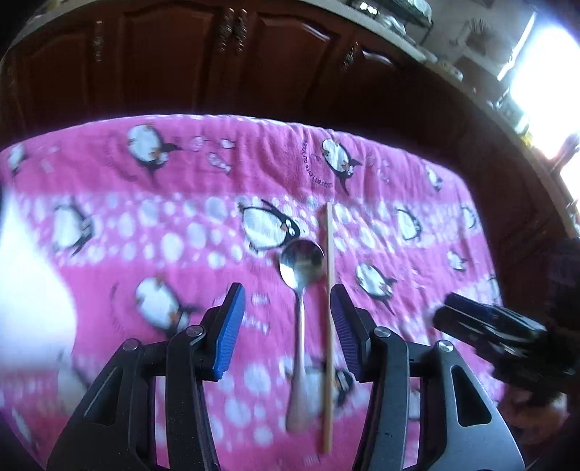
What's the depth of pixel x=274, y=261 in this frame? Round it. 19 centimeters
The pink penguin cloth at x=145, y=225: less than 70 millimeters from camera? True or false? False
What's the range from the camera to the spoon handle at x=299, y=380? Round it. 14 centimeters
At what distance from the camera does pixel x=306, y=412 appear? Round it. 13 centimeters
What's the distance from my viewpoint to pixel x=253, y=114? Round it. 73 centimeters
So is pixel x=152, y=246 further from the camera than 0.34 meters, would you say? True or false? False
